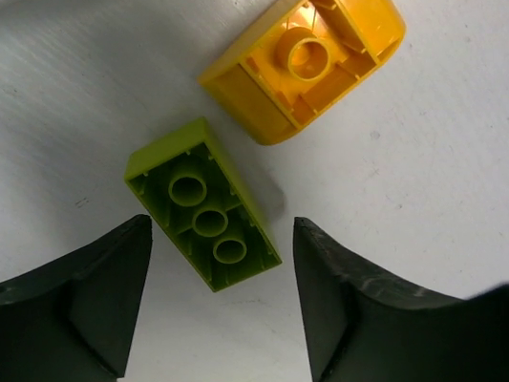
<question>From where this photo was taken, how far away is the green brick @ x=184, y=178, in cm? Round it.</question>
<answer>About 14 cm.</answer>
<question>Does the ray from the fingers go within 1 cm of the green brick @ x=184, y=178? True or false?</question>
<answer>false</answer>
